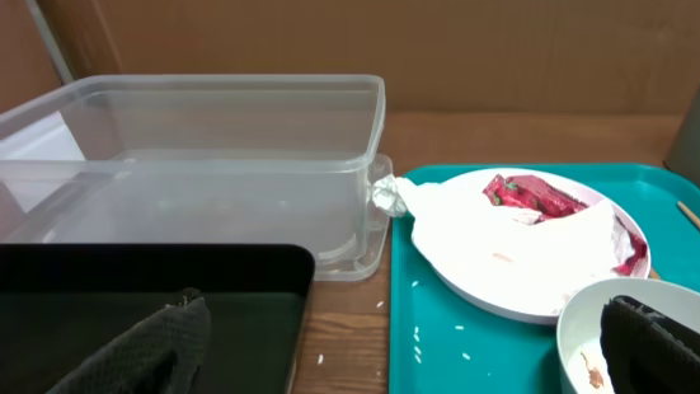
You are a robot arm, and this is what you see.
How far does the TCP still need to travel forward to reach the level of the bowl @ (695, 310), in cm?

11 cm.

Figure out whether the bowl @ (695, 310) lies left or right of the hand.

Right.

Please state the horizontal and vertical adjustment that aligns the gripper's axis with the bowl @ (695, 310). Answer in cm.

Right by 17 cm / down by 11 cm.

